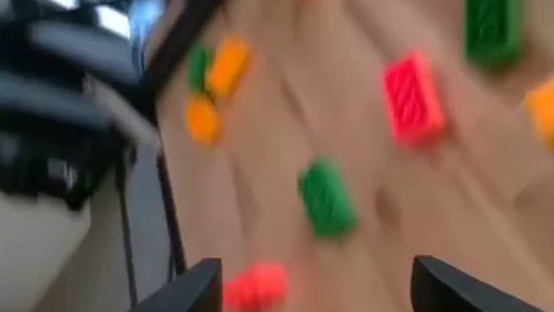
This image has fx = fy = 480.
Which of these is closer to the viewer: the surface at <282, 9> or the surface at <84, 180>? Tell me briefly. the surface at <282, 9>
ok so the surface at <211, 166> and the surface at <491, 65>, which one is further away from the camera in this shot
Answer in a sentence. I think the surface at <211, 166>.
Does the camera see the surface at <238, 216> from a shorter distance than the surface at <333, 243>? No.
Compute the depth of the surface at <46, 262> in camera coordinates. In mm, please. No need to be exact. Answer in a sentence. I'd say 2968mm.
